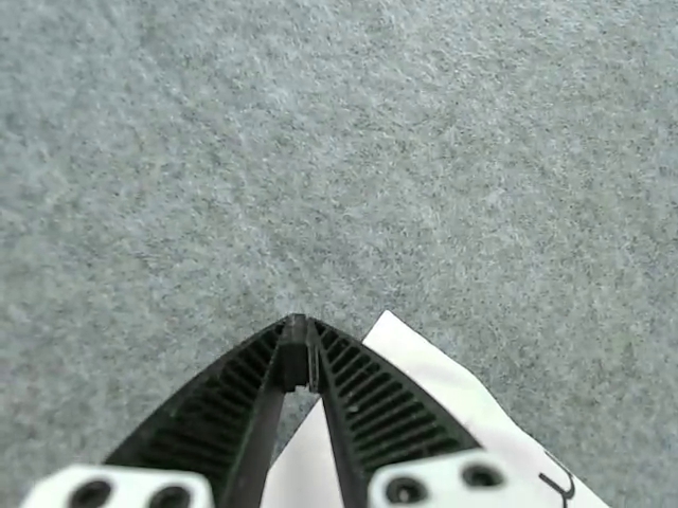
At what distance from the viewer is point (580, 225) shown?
0.628ft

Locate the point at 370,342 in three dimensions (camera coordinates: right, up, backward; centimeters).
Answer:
(1.4, -3.1, -16.1)

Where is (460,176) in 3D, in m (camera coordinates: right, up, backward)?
(0.050, 0.028, -0.185)

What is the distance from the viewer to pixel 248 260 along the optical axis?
6.25 inches

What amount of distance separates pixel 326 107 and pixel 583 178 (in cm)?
10.8

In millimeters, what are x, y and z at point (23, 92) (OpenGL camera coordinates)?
(-99, 51, -156)

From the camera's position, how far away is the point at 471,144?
7.46 inches

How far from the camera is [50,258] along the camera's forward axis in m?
0.146

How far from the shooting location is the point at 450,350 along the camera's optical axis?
0.547 ft

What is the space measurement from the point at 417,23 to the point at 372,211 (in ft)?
0.280

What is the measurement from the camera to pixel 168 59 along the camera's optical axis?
0.170 meters

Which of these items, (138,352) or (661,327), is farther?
(661,327)

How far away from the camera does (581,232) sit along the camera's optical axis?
191 mm

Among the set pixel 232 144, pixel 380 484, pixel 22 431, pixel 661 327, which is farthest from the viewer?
pixel 661 327

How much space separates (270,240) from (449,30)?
0.119 m

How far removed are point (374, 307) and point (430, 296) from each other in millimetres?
21

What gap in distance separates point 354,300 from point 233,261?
0.042m

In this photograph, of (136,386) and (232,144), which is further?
(232,144)

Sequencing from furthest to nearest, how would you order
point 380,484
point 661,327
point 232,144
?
point 661,327, point 232,144, point 380,484

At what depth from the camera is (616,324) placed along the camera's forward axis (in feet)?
0.603

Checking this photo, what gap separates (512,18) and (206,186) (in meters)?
0.152

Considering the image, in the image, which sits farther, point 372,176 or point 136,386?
point 372,176

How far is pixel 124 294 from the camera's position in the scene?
0.148m
